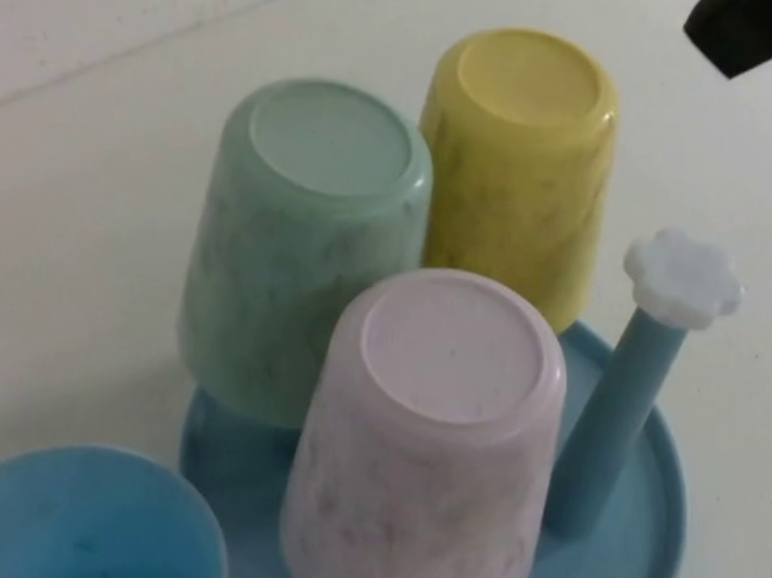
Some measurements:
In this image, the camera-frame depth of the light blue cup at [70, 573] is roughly 33 centimetres.
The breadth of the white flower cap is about 3 centimetres.
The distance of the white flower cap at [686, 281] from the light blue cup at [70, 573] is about 21 centimetres.
